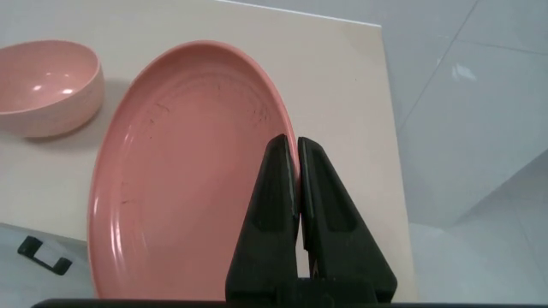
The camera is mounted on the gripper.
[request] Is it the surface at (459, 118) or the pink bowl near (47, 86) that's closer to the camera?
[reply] The pink bowl near (47, 86).
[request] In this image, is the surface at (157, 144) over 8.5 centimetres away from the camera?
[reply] Yes.
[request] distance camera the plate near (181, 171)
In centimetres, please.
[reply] Roughly 18.3 centimetres.
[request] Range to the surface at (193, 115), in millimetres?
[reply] Roughly 181 millimetres.
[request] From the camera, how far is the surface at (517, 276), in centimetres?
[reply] Roughly 111.1 centimetres.
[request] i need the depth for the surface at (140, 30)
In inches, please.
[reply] Roughly 24.3 inches.
